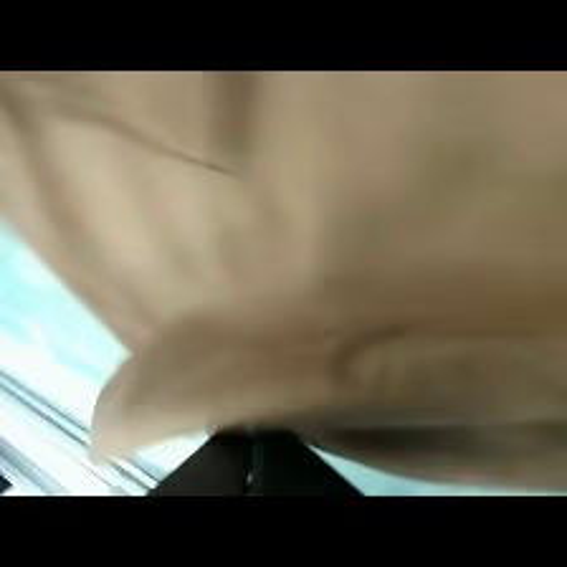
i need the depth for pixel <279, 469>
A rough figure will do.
~0.15 m

